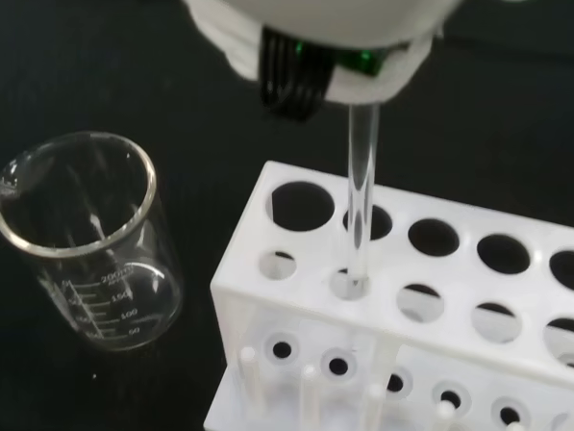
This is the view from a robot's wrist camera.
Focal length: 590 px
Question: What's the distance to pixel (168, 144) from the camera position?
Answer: 0.399 m

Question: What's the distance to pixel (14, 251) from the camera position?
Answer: 0.349 m

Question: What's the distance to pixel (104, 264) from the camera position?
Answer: 0.246 m

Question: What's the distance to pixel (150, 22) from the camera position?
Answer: 0.480 m

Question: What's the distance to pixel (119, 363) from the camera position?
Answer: 0.306 m

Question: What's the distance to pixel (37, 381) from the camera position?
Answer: 0.301 m

